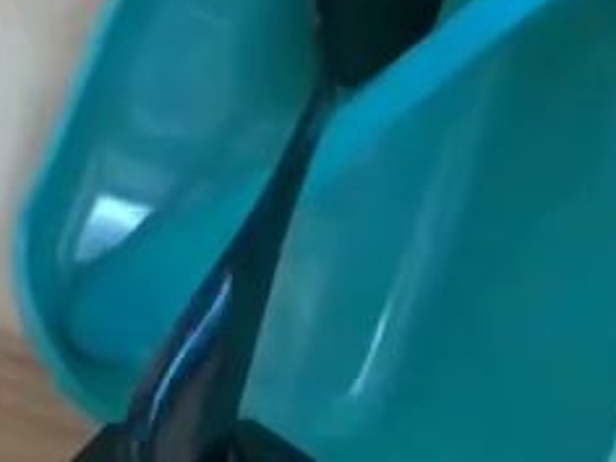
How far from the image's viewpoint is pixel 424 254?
0.655 ft

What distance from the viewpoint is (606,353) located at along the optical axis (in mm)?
155

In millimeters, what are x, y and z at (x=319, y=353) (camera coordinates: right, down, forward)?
(2, 27, 188)

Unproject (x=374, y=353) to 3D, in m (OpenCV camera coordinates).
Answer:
(0.014, 0.027, 0.193)

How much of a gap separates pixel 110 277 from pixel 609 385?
3.43 inches

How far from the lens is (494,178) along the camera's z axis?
197 mm

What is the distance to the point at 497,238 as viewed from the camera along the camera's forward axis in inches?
7.43

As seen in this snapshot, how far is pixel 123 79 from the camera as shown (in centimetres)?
17.4

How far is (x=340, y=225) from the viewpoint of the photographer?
194 mm

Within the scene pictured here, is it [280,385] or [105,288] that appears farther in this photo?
[280,385]

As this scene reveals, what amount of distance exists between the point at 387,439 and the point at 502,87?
83 mm

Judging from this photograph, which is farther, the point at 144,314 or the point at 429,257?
the point at 429,257

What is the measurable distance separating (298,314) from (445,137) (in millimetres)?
54

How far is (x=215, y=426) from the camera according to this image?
9.7 centimetres

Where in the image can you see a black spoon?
(277, 225)

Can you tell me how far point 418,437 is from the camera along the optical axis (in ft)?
0.576

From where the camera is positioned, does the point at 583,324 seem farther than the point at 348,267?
No

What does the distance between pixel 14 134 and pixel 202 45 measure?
0.146 ft
